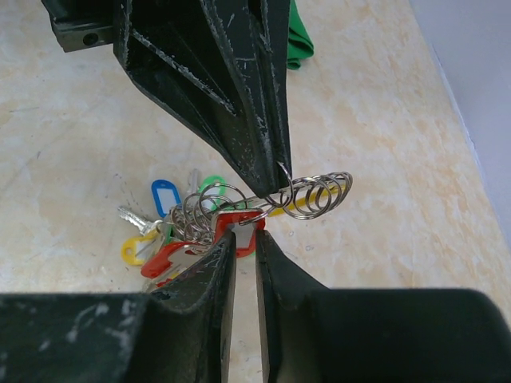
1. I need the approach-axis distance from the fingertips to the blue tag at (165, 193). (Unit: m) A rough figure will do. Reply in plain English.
The blue tag at (165, 193) is 0.10 m ahead.
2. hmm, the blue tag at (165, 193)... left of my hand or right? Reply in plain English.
Left, I think.
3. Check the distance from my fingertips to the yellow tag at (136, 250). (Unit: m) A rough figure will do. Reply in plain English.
Around 0.14 m to the yellow tag at (136, 250).
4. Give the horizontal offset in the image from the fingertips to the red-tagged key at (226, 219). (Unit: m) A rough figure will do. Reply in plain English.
Probably 0.01 m to the left.
